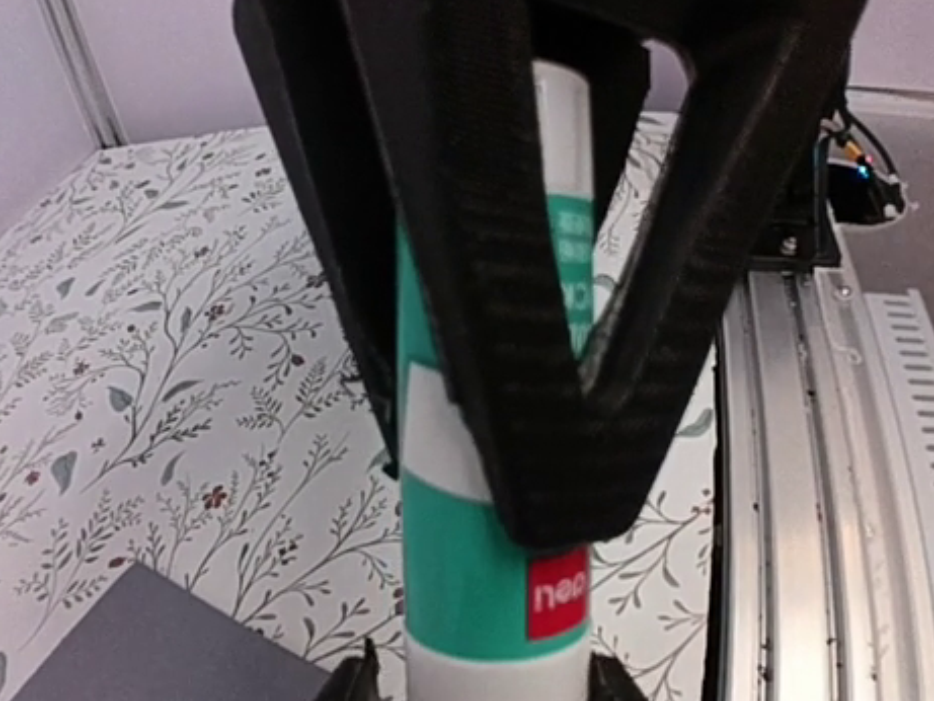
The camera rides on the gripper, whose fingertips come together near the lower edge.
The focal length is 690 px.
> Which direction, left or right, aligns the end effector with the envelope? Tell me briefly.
Left!
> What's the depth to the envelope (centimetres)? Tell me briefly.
Somewhere near 24.2 cm.
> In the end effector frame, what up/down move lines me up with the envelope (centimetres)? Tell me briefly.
Estimate: 14.9 cm down.
